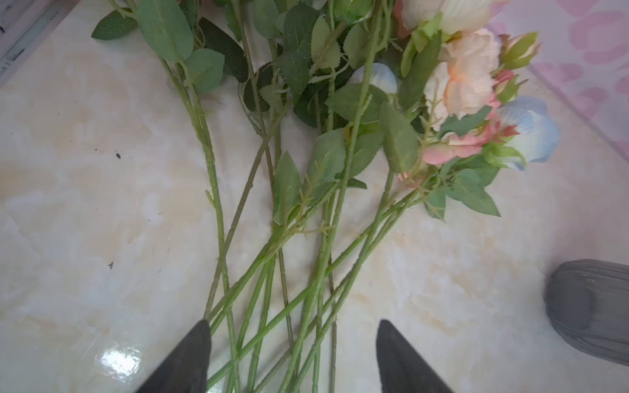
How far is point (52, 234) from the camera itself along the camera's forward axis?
0.17 m

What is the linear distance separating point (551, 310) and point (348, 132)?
0.34 m

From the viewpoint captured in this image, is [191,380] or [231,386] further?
[231,386]

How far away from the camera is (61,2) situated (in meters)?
0.19

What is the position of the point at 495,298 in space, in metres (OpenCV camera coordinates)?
(0.211, 0.112, 0.315)

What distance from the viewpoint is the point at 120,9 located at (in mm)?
185

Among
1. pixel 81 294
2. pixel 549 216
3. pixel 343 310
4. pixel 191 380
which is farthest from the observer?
pixel 549 216

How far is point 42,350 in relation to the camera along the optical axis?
0.17m

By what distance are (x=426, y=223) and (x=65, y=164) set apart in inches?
13.65

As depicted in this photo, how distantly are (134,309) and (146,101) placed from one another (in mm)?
164

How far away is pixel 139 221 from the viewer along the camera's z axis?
0.638 ft

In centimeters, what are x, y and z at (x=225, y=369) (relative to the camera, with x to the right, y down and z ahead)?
(-7.2, 12.9, 19.4)

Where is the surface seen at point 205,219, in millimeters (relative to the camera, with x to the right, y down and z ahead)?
(-97, 19, 212)

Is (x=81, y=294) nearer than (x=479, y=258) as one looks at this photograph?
Yes

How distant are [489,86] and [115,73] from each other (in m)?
0.31

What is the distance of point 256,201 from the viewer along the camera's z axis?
22.8 cm

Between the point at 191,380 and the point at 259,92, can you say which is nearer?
the point at 191,380

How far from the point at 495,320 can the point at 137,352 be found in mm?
373

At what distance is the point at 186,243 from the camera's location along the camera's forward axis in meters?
0.20

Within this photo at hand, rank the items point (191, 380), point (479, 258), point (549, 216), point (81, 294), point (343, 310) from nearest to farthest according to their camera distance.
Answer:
point (191, 380)
point (81, 294)
point (343, 310)
point (479, 258)
point (549, 216)

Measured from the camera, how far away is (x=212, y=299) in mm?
204

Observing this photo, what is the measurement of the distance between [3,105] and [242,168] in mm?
187

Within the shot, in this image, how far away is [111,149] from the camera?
0.628ft
